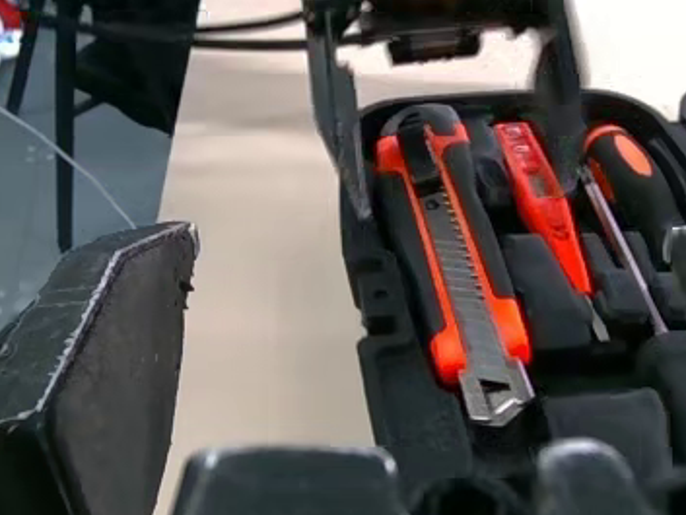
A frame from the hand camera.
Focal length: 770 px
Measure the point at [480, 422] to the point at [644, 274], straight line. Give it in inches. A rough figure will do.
It comes to 4 inches.
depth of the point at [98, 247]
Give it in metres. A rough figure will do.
Somewhere near 0.08 metres.
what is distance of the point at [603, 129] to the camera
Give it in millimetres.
Maybe 318 millimetres.
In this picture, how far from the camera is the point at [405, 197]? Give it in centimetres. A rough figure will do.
Maybe 27 centimetres.
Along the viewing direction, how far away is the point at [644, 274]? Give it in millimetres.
Around 255 millimetres.
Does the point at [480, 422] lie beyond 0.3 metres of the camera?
No.
